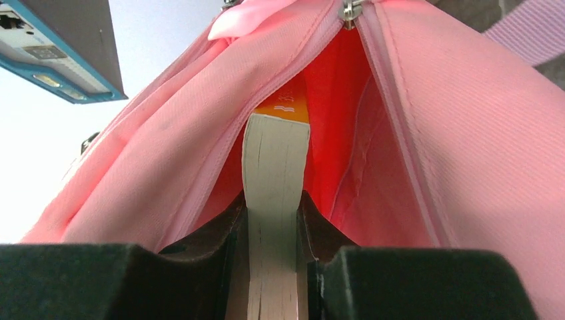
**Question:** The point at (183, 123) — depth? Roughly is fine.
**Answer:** About 4 in

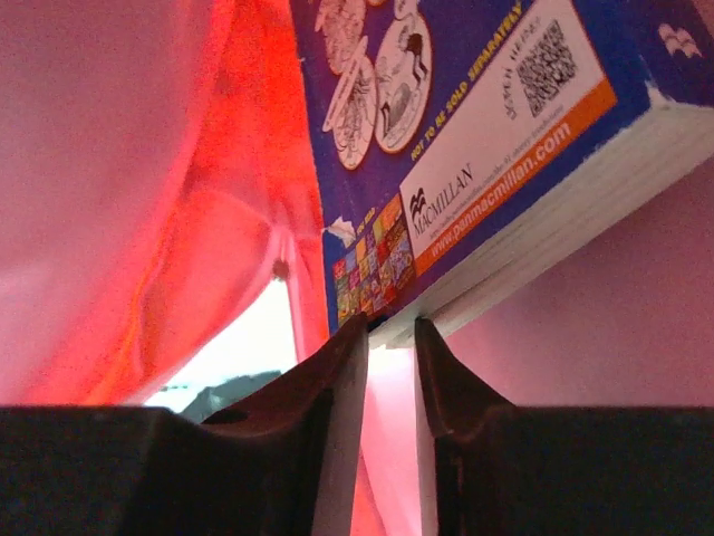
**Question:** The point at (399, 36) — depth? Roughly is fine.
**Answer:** About 6 in

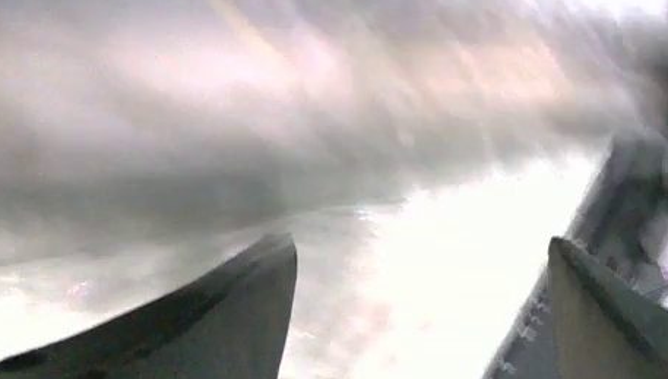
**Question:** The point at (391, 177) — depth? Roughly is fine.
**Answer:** About 10 in

